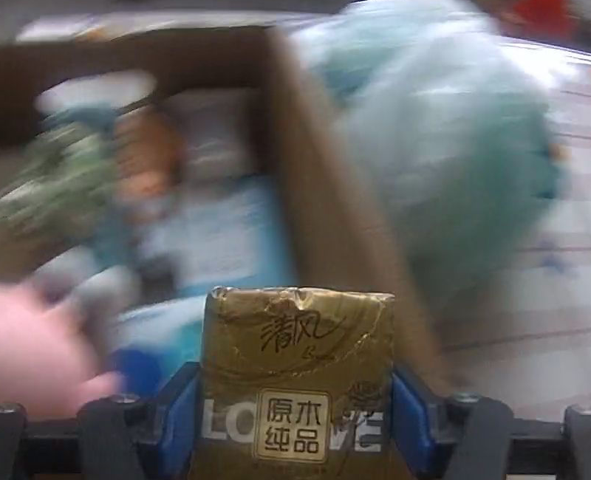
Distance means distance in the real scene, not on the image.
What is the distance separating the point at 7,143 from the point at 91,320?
7.73 inches

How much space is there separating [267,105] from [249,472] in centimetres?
32.7

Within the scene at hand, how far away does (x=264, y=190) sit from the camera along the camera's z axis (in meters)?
0.407

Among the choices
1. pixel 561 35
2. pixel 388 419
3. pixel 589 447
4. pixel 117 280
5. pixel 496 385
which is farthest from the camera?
pixel 561 35

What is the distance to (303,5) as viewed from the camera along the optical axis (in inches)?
55.35

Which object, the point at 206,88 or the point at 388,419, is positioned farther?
the point at 206,88

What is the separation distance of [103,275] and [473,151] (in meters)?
0.239

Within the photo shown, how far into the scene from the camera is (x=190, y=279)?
35.3 cm

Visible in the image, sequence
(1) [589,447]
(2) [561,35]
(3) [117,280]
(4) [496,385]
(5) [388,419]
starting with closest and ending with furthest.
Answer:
(1) [589,447] < (5) [388,419] < (3) [117,280] < (4) [496,385] < (2) [561,35]

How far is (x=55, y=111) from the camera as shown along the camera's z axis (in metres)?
0.386

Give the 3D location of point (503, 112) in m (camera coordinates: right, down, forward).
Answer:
(0.134, -0.082, 0.332)

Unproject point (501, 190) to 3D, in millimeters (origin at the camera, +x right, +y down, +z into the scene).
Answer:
(133, -33, 341)

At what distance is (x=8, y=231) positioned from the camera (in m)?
0.310

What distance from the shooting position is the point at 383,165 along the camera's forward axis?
332 millimetres

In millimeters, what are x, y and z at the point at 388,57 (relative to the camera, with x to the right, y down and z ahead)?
(63, -123, 356)

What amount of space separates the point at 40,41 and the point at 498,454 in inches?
14.77

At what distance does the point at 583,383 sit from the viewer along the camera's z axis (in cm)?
39.1

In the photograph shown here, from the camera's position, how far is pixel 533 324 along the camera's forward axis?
16.33 inches

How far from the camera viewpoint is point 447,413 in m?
0.105

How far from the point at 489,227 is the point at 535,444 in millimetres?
275

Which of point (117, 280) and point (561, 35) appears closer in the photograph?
point (117, 280)

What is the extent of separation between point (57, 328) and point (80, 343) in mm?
16
